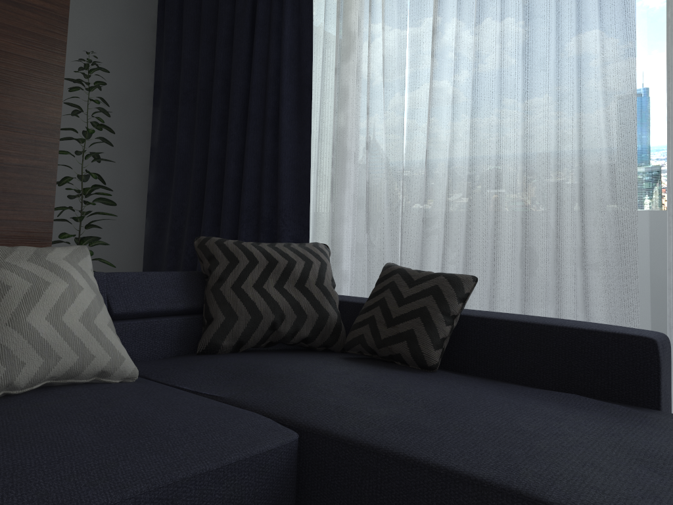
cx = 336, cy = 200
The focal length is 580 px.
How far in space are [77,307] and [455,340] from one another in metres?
1.24

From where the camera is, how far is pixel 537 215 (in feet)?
8.45

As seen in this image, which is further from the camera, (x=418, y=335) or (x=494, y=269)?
(x=494, y=269)

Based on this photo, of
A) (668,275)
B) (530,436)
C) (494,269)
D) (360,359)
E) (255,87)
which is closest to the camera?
(530,436)

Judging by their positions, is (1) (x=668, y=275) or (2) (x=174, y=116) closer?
(1) (x=668, y=275)

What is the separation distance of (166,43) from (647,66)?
10.6ft

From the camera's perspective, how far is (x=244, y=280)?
7.27ft

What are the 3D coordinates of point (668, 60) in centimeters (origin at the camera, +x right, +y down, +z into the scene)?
(136, -57, 237)

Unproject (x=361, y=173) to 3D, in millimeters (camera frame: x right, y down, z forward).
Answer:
(137, -152, 3217)

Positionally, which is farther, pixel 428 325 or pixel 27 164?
pixel 27 164

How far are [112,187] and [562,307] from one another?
122 inches

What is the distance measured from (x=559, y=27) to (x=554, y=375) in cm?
153

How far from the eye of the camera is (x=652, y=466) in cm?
120

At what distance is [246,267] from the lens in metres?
2.25

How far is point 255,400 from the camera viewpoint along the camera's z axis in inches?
60.6

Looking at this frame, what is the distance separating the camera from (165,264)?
411 centimetres

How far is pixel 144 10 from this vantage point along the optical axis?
4.36 metres

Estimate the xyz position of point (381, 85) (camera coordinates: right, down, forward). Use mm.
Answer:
(248, -633, 3199)

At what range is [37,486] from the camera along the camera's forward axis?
3.20 feet

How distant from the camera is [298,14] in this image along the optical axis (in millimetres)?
3565

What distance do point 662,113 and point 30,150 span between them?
2.78m

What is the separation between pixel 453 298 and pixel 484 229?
0.82m

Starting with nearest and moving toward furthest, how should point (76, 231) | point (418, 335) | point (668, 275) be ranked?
1. point (418, 335)
2. point (668, 275)
3. point (76, 231)
